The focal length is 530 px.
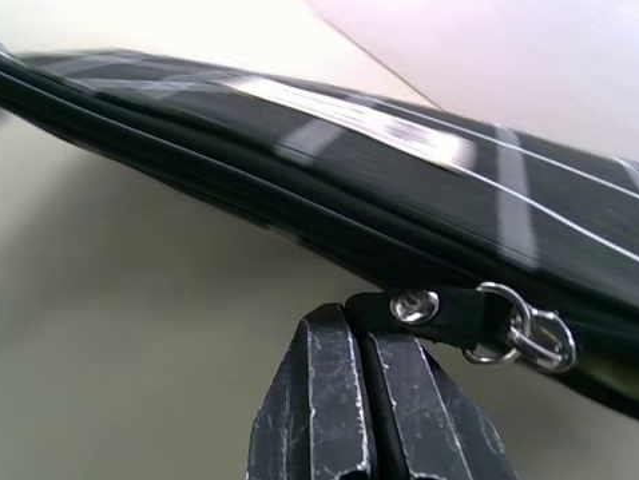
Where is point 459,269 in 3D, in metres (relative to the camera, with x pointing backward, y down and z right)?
(-0.085, 0.005, 0.022)

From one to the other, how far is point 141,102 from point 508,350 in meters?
0.080

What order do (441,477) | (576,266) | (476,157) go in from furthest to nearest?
(476,157) > (576,266) > (441,477)

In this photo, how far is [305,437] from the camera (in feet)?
0.199

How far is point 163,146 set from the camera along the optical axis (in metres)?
0.098

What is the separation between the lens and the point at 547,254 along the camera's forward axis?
87mm

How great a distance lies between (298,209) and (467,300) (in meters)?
0.032

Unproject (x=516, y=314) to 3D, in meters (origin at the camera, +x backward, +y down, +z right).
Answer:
(-0.080, 0.011, 0.030)

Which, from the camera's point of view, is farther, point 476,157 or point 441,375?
point 476,157

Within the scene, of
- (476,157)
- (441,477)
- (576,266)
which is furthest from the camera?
(476,157)

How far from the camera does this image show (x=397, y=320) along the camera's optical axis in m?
0.084

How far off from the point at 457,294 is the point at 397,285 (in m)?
0.012

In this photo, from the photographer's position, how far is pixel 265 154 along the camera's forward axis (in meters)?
0.096

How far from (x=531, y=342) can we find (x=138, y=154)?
0.251ft

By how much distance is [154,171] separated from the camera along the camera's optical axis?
102mm

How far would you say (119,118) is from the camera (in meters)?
0.100

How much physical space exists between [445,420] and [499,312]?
2.5 centimetres

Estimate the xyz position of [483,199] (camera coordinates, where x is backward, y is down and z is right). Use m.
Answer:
(-0.100, -0.007, 0.031)

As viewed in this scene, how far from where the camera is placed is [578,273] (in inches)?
3.33

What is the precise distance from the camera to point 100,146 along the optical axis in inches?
4.04

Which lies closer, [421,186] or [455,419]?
[455,419]

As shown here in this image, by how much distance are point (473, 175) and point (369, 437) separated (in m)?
0.069
